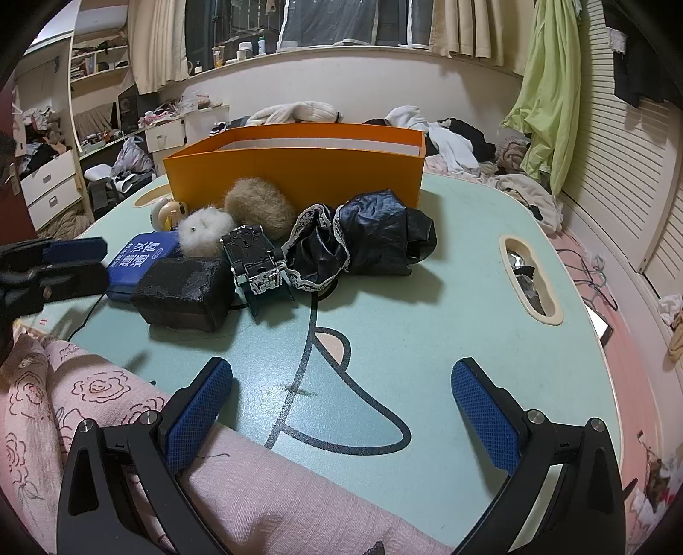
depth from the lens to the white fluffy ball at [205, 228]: 17 centimetres.
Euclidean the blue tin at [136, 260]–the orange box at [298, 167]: 15 centimetres.
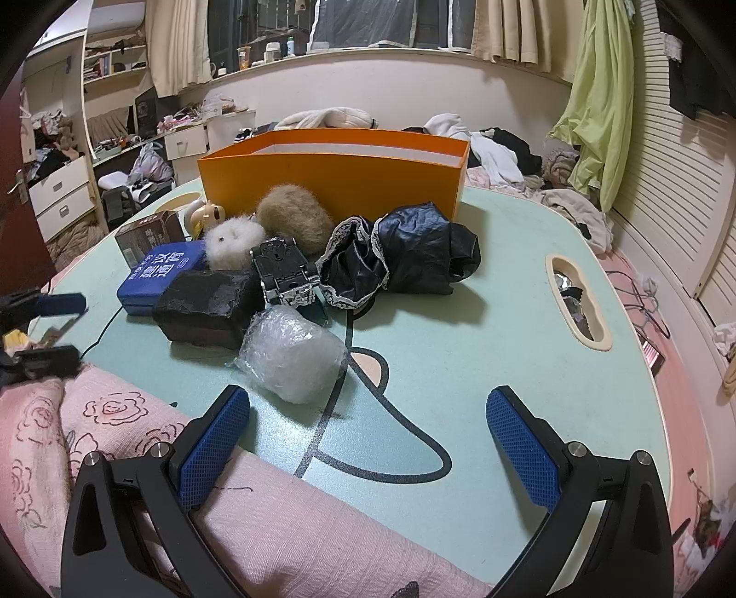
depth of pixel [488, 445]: 10 centimetres.
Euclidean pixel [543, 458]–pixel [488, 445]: 4 centimetres.
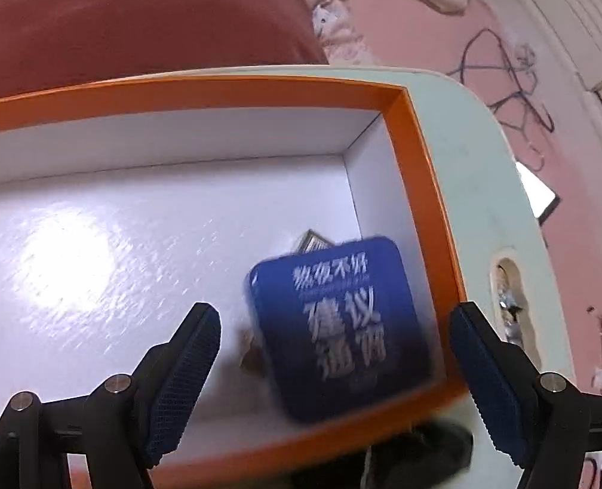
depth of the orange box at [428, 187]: 14 centimetres.
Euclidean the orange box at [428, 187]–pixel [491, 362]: 8 centimetres.
